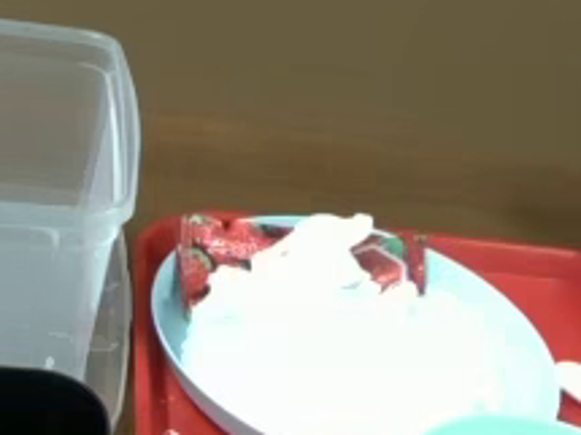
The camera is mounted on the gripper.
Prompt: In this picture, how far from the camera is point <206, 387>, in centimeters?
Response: It's roughly 35.5 centimeters from the lens.

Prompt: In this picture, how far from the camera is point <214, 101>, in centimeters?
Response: It's roughly 61.9 centimeters from the lens.

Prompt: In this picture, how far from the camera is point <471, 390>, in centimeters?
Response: It's roughly 40.9 centimeters from the lens.

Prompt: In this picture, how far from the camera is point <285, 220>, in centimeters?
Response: It's roughly 46.3 centimeters from the lens.

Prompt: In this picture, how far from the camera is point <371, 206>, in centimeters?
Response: It's roughly 56.1 centimeters from the lens.

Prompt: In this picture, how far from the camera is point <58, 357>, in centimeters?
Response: It's roughly 31.4 centimeters from the lens.

